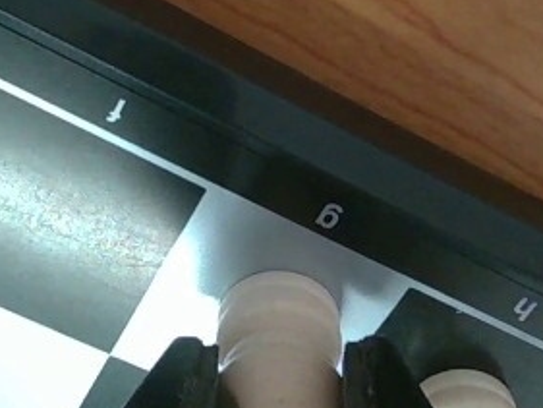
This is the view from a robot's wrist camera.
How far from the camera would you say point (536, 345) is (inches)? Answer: The depth is 4.4 inches.
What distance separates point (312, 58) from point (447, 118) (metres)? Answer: ~0.022 metres
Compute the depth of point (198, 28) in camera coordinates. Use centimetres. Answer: Roughly 9.8 centimetres.
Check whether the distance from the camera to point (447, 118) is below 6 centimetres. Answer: No.
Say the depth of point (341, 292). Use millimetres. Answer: 108 millimetres, roughly.
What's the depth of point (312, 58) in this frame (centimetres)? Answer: Looks like 10.8 centimetres.
